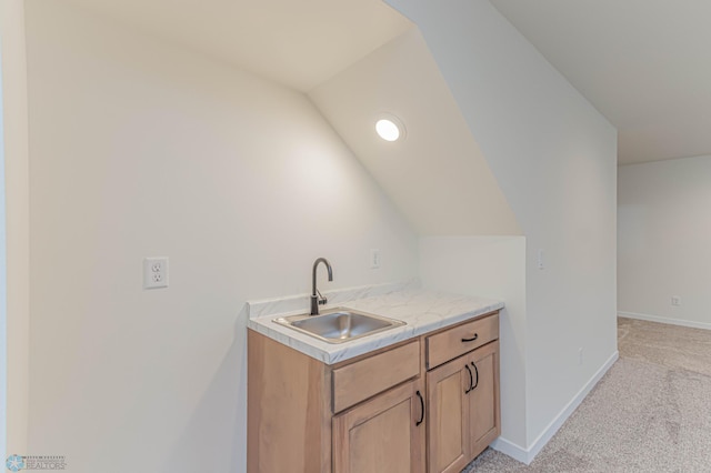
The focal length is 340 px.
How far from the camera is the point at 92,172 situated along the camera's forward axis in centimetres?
121

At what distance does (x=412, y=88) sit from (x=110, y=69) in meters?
1.20

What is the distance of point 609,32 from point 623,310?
4820 mm

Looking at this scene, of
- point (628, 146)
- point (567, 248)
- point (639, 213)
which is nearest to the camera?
point (567, 248)

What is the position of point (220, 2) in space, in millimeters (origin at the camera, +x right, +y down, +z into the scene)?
(-472, -819, 1185)

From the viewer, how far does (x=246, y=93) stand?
5.28 ft

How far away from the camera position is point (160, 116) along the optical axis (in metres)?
1.36

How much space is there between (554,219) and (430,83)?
54.9 inches

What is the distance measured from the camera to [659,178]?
480cm

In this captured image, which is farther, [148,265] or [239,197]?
[239,197]

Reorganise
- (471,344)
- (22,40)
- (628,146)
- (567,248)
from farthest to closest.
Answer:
(628,146)
(567,248)
(471,344)
(22,40)

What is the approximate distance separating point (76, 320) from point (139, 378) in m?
0.31

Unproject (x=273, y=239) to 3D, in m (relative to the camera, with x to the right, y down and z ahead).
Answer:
(-0.41, 0.01, 1.70)

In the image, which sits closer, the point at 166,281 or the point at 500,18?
the point at 166,281

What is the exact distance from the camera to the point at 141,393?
4.25 feet

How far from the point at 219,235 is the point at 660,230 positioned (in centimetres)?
593

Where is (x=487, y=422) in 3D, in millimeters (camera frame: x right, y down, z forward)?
(737, 1042, 1896)

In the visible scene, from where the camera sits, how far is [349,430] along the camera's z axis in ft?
3.97

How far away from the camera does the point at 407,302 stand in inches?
78.1

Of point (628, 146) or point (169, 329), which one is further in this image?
point (628, 146)

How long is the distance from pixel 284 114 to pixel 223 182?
501mm

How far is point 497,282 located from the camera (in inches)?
80.0

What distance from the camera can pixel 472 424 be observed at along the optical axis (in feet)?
5.85
